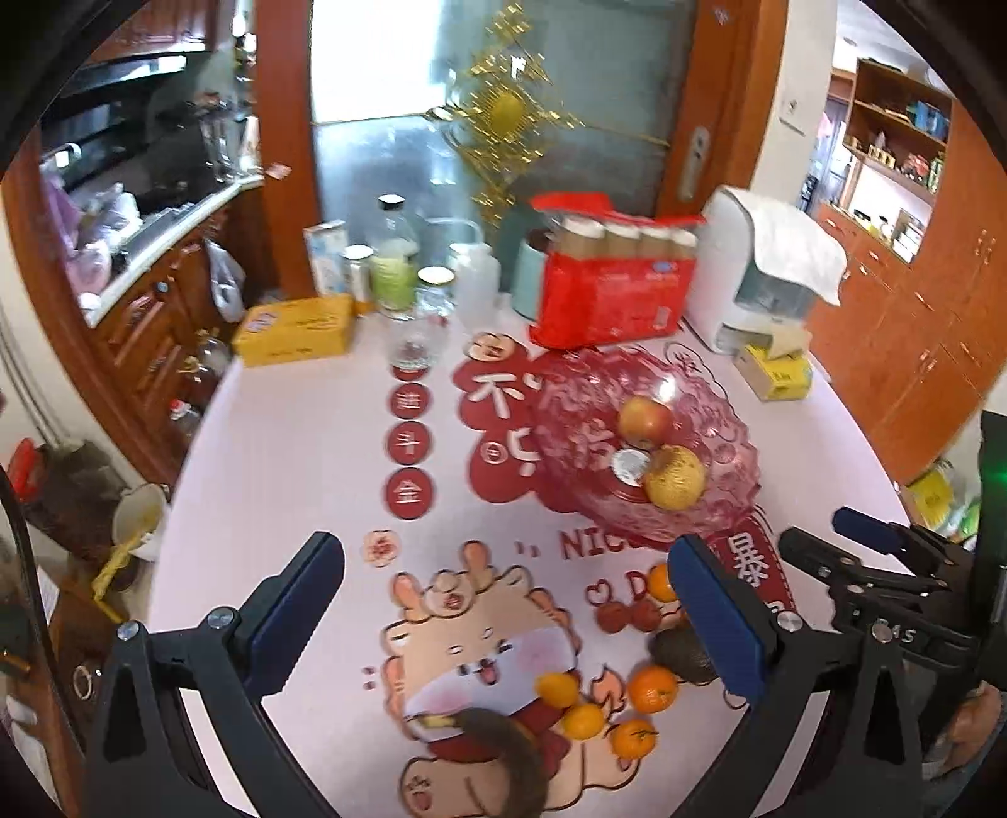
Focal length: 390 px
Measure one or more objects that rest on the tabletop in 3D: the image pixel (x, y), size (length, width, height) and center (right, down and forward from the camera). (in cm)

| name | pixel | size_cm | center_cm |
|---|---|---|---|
| orange tangerine | [653, 689] | [4.4, 3.7, 3.7] | [12.6, 24.0, 25.0] |

